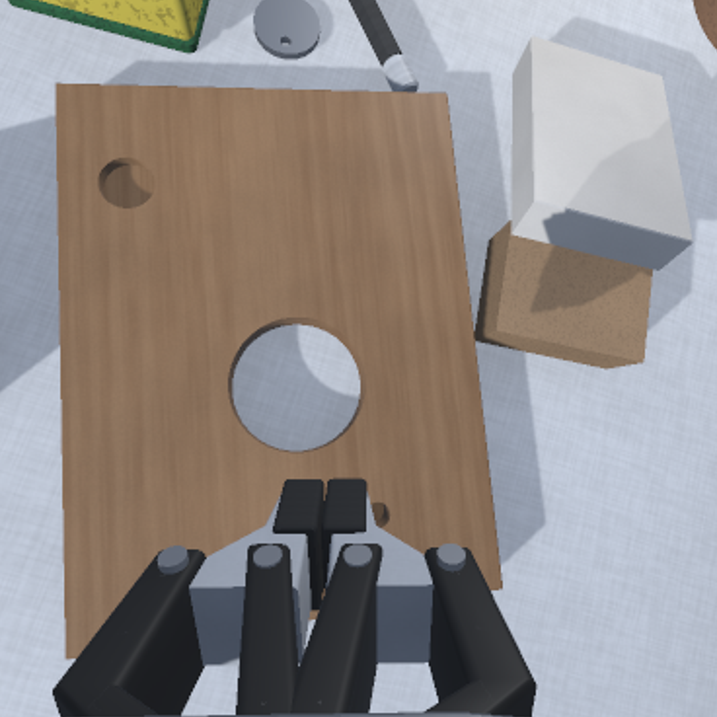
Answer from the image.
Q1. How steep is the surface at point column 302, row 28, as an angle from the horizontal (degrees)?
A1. 0

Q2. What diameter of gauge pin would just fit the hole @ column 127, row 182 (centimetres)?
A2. 1.7

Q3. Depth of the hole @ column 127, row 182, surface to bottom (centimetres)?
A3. 0.5

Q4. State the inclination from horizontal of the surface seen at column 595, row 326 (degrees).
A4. 0

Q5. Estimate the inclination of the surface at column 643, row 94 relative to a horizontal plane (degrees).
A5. 17

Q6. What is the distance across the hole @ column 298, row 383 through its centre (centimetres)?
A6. 4.4

